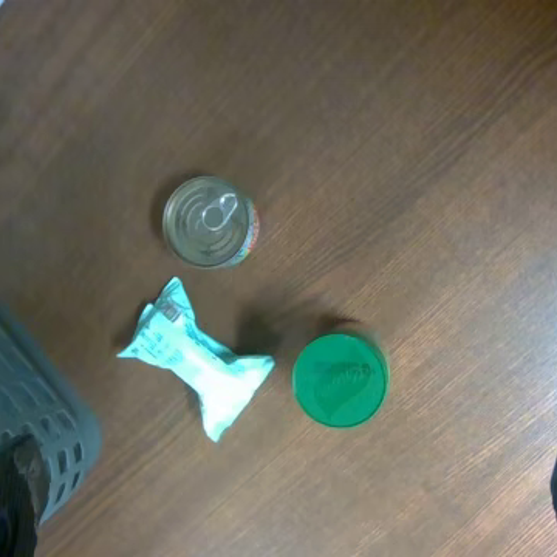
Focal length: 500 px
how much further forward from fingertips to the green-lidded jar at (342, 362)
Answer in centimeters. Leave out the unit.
21.9
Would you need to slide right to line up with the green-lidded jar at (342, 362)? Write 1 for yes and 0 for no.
1
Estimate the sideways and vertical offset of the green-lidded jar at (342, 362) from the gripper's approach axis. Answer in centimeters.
right by 2.7; down by 12.6
